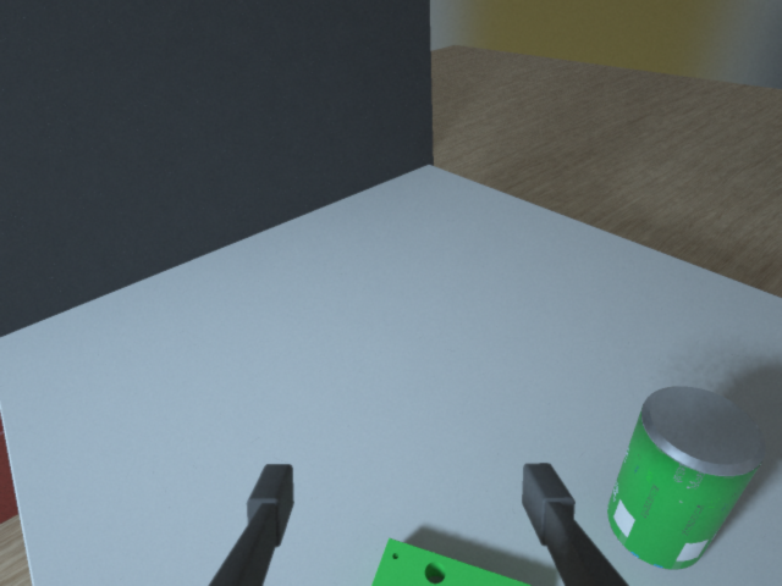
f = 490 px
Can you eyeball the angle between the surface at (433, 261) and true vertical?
Approx. 90 degrees
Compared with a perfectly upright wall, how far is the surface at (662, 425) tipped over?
Approx. 89 degrees
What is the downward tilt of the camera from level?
Approx. 37 degrees
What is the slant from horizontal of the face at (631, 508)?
Approx. 90 degrees
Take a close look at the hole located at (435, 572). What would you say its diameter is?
Approx. 0.6 inches
